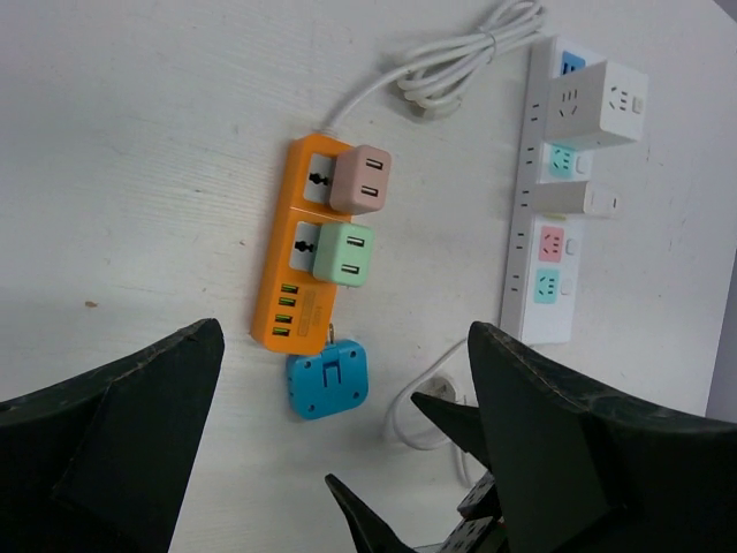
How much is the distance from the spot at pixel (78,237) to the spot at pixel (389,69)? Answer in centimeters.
26.8 cm
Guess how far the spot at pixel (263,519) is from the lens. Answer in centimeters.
36.4 cm
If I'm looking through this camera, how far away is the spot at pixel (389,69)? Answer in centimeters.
37.5 cm
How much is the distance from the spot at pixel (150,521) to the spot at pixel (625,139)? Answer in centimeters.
45.1 cm
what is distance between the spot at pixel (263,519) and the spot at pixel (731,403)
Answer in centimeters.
75.6 cm
